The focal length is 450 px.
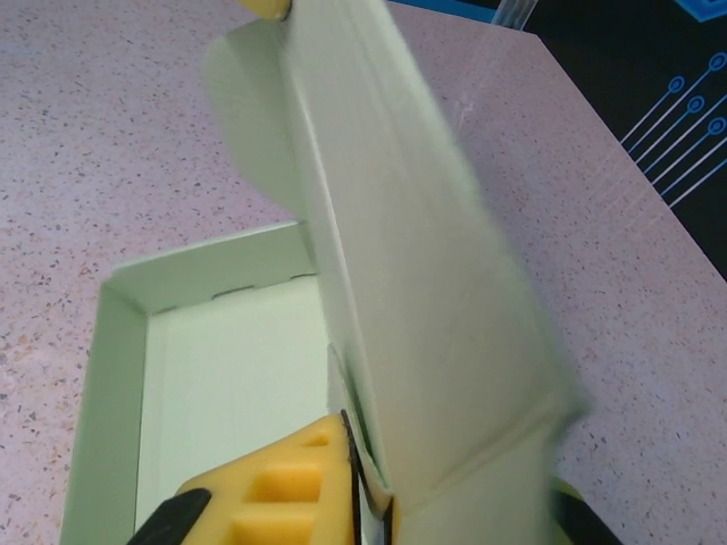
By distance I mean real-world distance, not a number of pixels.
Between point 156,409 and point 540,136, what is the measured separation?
48.4 centimetres

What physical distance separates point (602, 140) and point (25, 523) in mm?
640

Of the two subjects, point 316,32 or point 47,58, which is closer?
point 316,32

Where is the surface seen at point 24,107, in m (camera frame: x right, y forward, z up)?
(-0.246, 0.318, 0.123)

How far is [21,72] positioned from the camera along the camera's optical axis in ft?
1.104

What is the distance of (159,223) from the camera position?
29.6cm

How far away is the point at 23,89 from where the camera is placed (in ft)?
1.073

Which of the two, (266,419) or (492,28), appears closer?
(266,419)

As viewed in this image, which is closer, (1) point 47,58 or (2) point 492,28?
(1) point 47,58

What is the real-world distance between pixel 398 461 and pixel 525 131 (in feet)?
1.690

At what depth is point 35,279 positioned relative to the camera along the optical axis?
249 mm

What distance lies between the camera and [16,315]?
0.235 m

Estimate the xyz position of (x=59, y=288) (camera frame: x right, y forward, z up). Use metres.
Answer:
(-0.174, 0.250, -0.007)

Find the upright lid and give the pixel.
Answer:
[420, 284]

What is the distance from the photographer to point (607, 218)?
1.495ft

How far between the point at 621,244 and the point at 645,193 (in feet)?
0.402

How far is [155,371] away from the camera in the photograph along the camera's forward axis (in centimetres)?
22.6

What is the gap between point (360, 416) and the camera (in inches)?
3.65
